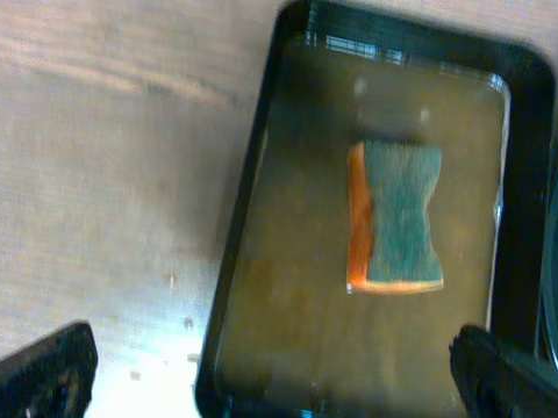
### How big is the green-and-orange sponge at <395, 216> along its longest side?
approx. 9.5 cm

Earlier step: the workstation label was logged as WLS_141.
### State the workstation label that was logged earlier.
WLS_141

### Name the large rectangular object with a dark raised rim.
a tray

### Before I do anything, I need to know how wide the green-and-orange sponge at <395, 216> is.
approx. 4.9 cm

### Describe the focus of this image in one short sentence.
The image is somewhat blurry, with soft detail throughout.

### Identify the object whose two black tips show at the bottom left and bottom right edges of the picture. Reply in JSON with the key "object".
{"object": "gripper"}

